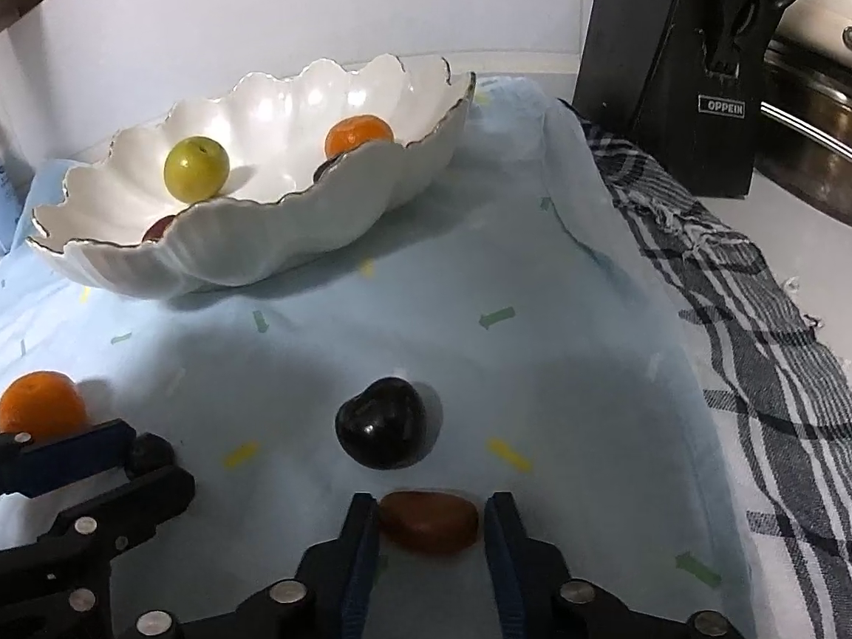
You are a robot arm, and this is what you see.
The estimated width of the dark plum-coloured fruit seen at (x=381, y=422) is 2.8 cm.
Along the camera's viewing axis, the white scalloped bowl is 15.3 cm out.
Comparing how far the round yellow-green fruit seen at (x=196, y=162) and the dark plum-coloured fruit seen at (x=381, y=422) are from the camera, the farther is the round yellow-green fruit.
